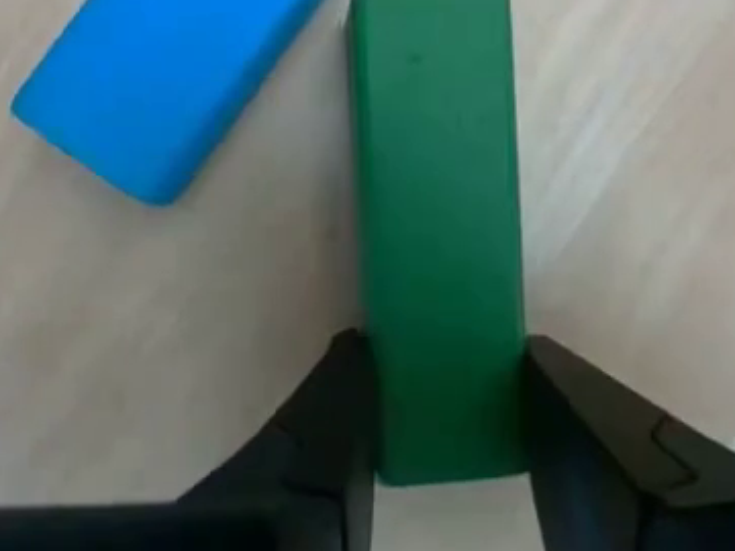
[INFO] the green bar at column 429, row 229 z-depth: 0.096 m
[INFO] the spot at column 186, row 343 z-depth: 0.104 m
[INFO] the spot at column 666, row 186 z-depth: 0.108 m
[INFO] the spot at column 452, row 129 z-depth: 0.095 m
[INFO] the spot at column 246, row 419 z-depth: 0.106 m
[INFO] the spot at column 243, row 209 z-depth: 0.103 m
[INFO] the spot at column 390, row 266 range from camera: 0.096 m
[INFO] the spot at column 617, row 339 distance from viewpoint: 0.110 m
